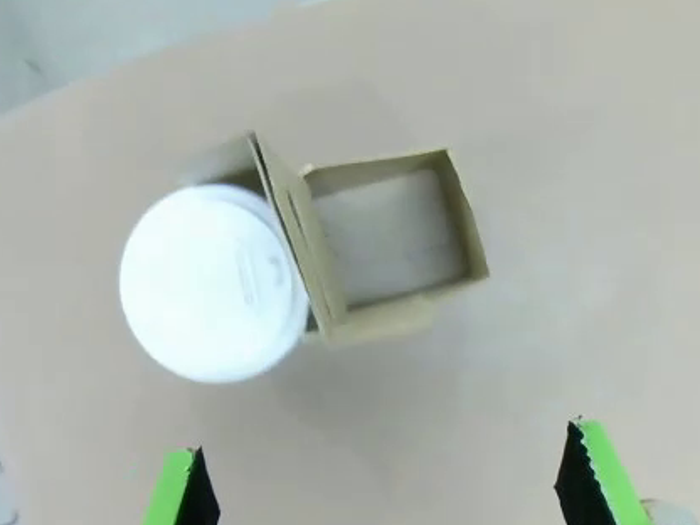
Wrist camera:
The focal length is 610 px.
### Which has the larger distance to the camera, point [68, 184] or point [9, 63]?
Point [9, 63].

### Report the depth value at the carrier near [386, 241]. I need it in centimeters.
44.2 cm.

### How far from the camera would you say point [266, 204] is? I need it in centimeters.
27.4 cm.

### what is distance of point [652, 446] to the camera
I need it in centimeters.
41.9 cm.

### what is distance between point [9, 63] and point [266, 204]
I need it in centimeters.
153.5 cm.

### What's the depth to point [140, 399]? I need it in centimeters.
45.0 cm.

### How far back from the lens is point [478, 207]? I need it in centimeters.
43.9 cm.

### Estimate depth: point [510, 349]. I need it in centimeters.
43.2 cm.

